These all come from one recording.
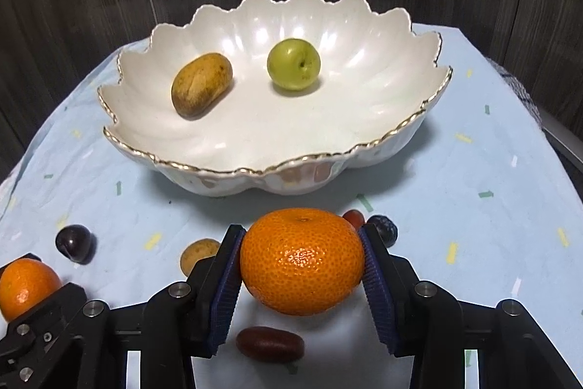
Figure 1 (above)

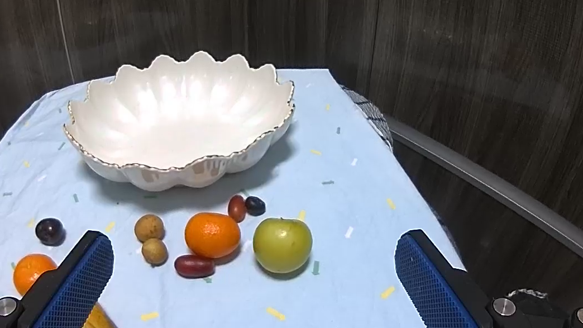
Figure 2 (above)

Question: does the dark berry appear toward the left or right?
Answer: left

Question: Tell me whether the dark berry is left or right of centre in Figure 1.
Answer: right

